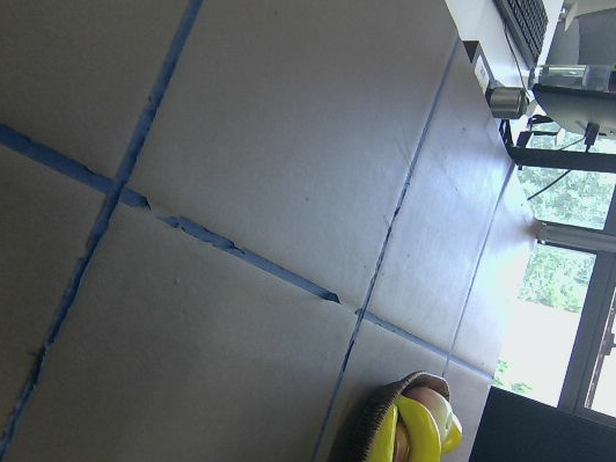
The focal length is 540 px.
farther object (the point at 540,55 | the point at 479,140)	The point at 540,55.
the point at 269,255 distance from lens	48.2 cm.
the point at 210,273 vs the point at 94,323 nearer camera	The point at 94,323.
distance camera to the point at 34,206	29.6 cm.
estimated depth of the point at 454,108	77.3 cm.
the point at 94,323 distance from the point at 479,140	72.4 cm.
